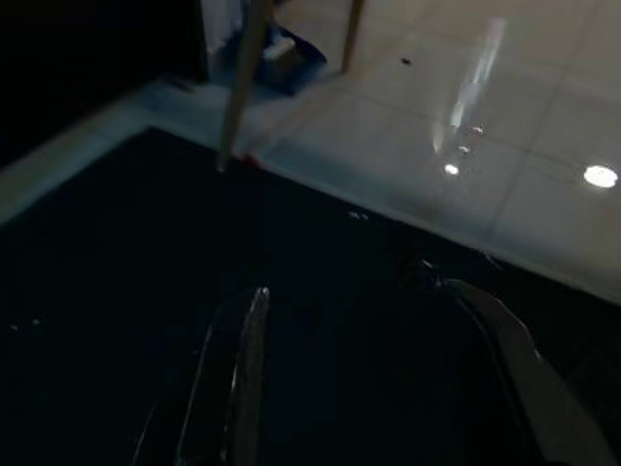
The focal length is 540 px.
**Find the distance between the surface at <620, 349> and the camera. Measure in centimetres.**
100.1

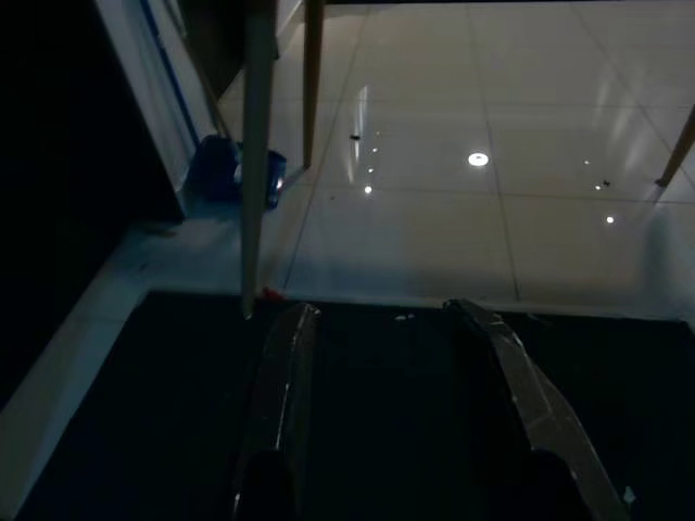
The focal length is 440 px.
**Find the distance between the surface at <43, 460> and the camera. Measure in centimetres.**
85.6

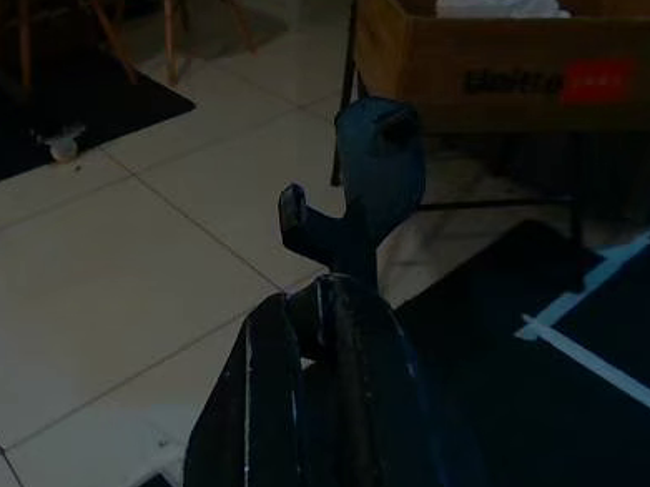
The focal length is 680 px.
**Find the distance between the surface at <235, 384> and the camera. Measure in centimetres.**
8.1

